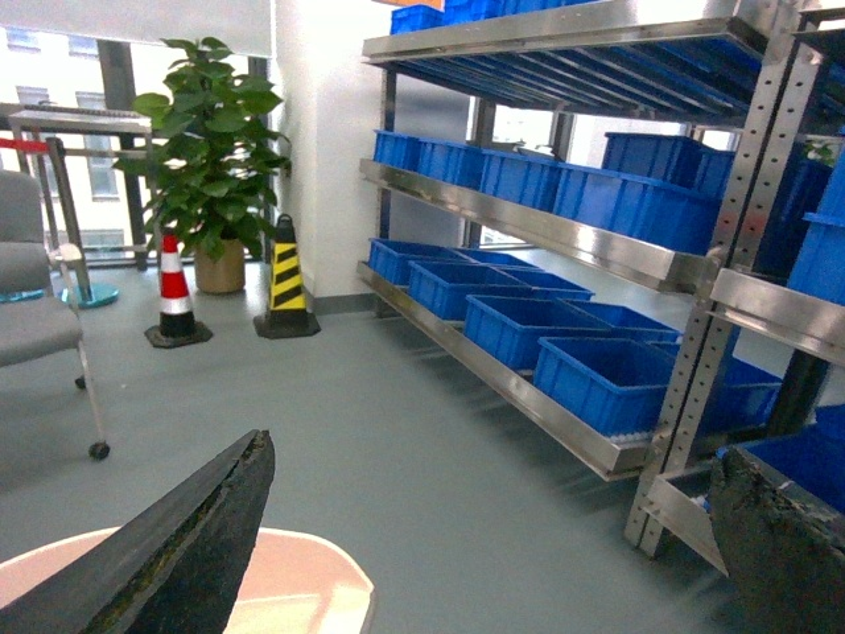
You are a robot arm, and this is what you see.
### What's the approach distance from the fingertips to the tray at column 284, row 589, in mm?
82 mm

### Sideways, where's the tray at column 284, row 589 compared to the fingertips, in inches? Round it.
3 in left

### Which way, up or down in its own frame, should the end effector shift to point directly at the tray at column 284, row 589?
down

